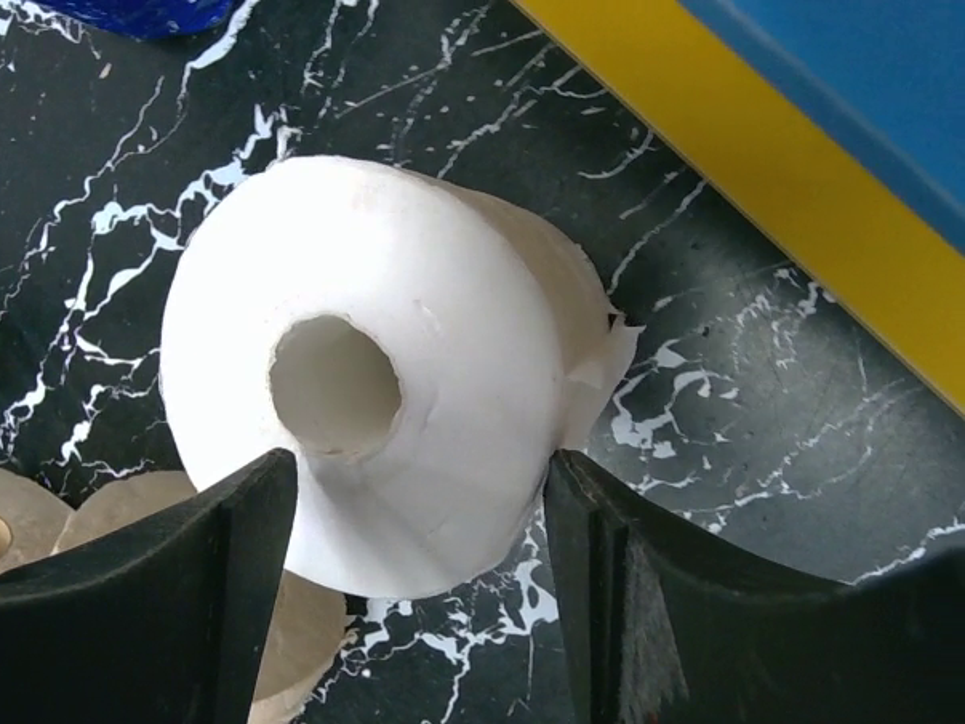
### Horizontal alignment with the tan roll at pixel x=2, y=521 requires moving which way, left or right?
left

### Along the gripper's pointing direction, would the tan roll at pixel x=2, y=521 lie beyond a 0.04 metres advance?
yes

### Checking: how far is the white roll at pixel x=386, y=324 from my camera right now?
about 0.142 metres

